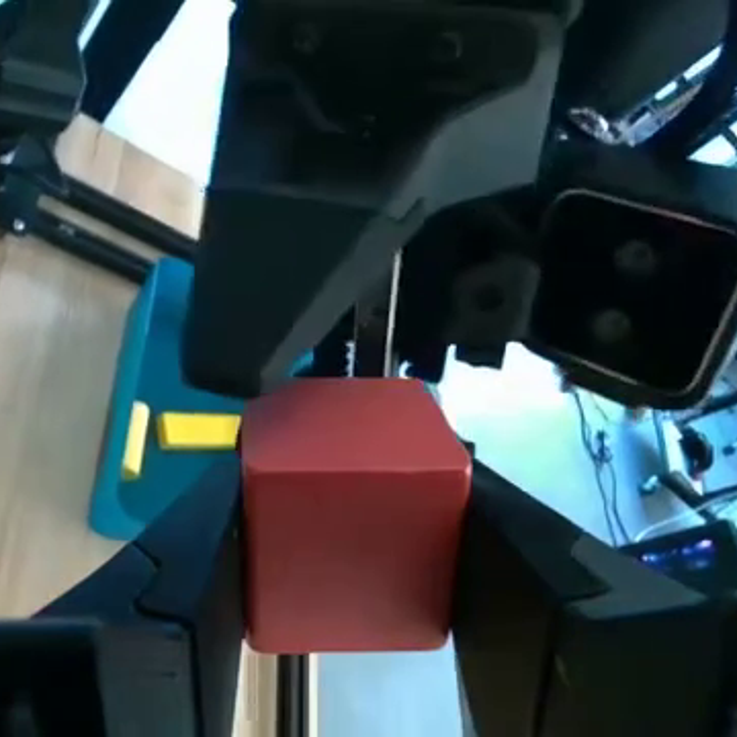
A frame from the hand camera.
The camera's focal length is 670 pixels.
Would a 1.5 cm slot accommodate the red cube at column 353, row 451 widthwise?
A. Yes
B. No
B.
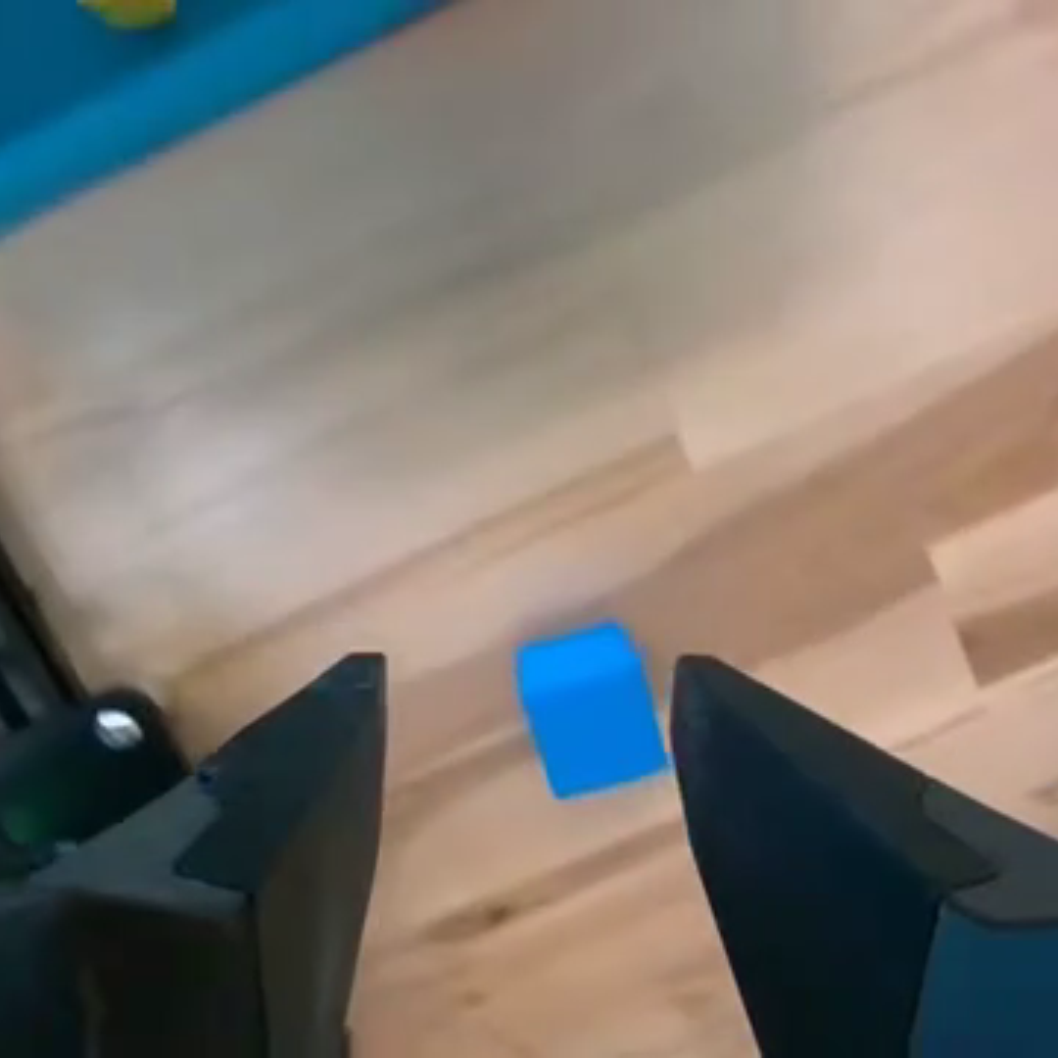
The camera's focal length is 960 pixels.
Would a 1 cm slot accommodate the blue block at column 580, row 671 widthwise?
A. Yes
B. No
B.
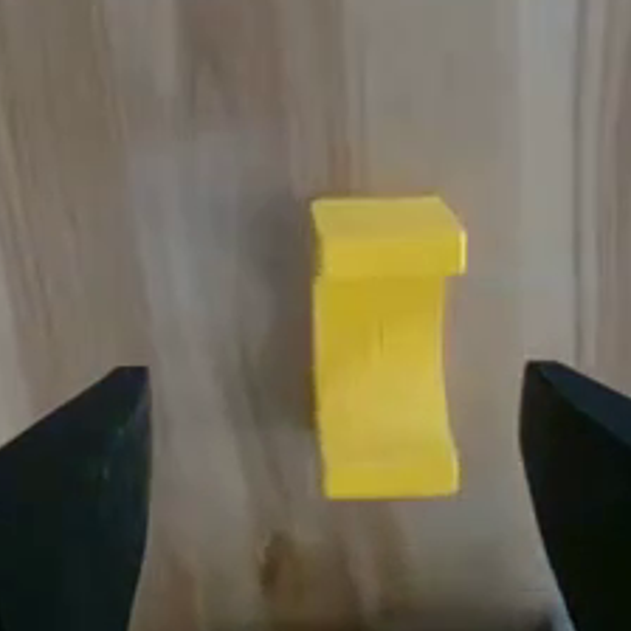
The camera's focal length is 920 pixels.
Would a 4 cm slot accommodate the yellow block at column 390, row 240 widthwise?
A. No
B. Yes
B.
